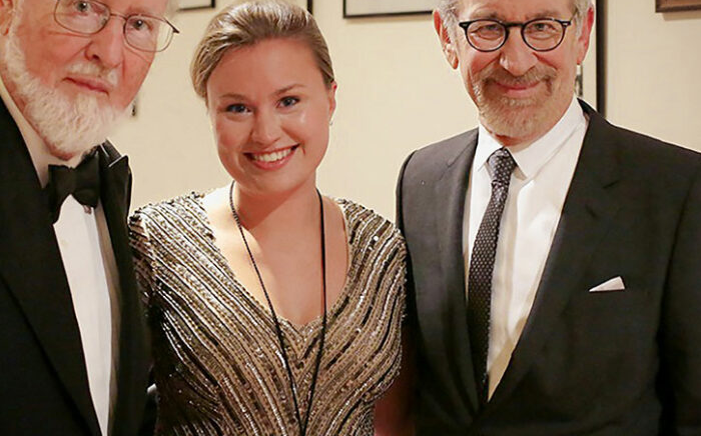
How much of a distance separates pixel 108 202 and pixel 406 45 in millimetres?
1974

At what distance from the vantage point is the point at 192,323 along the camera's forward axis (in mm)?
1898

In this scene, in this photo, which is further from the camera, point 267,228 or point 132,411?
point 267,228

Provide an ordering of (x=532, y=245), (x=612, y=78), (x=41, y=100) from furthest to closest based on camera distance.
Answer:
(x=612, y=78)
(x=532, y=245)
(x=41, y=100)

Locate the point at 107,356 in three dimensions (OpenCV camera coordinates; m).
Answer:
(-0.39, 0.22, 1.64)

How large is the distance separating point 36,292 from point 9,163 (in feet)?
0.64

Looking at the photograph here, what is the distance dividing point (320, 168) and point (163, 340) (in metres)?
2.01

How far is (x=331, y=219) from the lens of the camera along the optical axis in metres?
2.09

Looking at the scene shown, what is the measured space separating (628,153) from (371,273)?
535 millimetres

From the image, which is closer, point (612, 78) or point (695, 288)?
point (695, 288)

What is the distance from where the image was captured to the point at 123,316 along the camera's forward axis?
1657 millimetres

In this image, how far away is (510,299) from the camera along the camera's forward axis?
1873 mm

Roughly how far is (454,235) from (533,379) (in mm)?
314

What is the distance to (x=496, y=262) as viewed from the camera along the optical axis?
74.7 inches

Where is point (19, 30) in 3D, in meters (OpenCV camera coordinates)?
(-0.51, -0.29, 1.56)

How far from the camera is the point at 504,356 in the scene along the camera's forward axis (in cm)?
186

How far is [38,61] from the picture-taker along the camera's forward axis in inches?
60.9

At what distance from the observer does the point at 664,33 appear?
280 centimetres

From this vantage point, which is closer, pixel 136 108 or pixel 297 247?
pixel 297 247

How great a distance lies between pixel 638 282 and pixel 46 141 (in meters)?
1.02

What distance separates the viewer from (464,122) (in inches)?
130

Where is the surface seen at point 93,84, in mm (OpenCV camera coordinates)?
(-403, -210, 1584)

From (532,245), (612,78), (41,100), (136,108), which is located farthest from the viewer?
(136,108)
